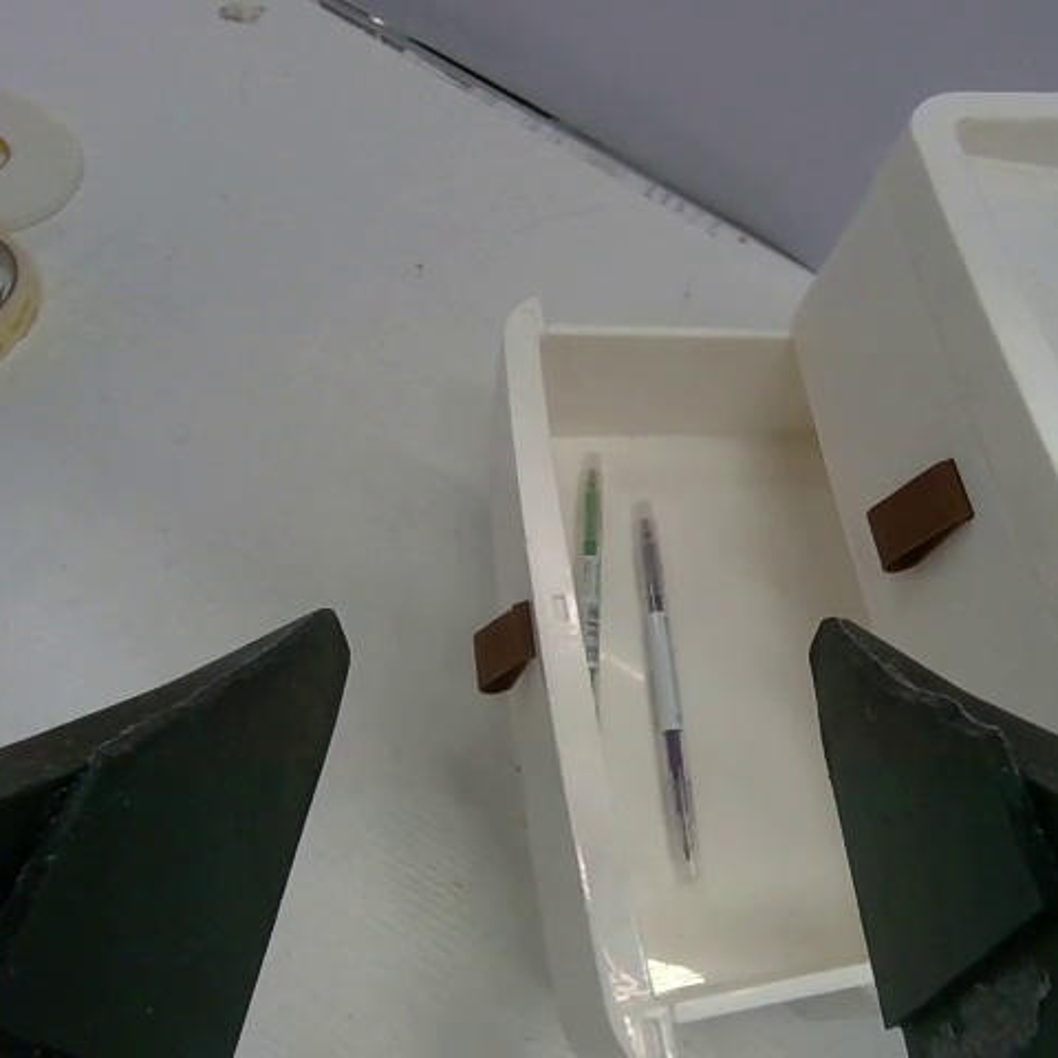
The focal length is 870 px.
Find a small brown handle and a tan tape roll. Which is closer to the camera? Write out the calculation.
Small brown handle: pixel (929, 508), depth ≈ 25.5 cm
Tan tape roll: pixel (12, 309), depth ≈ 43.0 cm
Compare the depths: 25.5 < 43.0
Answer: small brown handle
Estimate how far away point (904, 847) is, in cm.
10.5
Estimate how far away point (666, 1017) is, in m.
0.22
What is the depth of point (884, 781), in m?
0.11
